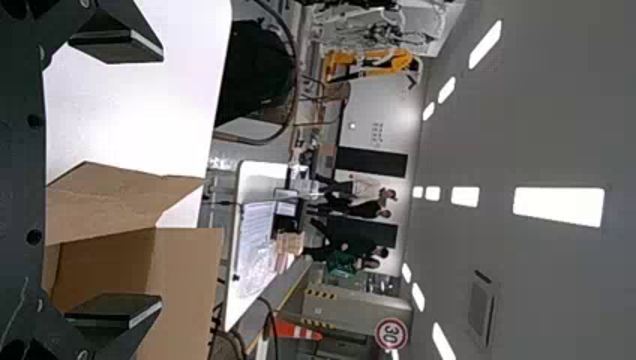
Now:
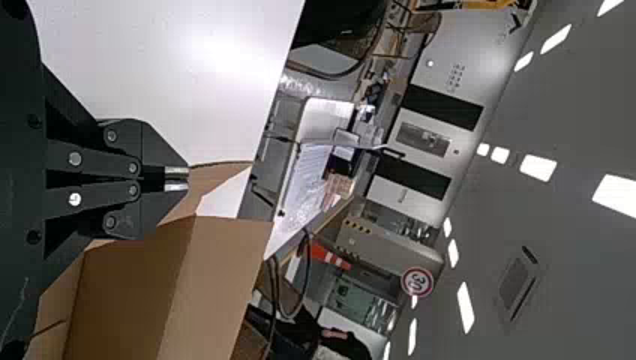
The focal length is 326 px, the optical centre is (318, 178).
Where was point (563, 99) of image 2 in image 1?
[467, 135]
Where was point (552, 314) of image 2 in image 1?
[518, 326]
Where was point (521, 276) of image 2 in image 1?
[482, 299]
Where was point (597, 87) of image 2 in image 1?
[488, 121]
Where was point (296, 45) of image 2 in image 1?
[222, 120]
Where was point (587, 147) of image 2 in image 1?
[496, 170]
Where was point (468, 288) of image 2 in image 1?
[441, 327]
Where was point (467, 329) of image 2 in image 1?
out of view
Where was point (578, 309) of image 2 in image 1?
[536, 314]
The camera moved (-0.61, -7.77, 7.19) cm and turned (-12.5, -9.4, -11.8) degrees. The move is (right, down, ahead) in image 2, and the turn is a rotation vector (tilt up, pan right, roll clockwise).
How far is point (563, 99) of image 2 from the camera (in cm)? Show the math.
In image 1: (467, 135)
Lens distortion: small
Corrected for the turn = (467, 135) rotated by (12.5, 9.4, 11.8) degrees = (561, 94)
Parallax in y = 94 - 99 = -5 px, too small to triangulate
Depth ~ 471.3 cm
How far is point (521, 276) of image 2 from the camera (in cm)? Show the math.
In image 1: (482, 299)
Lens distortion: small
Corrected for the turn = (482, 299) rotated by (12.5, 9.4, 11.8) degrees = (518, 267)
Parallax in y = 267 - 276 = -9 px, too small to triangulate
Depth ~ 369.6 cm
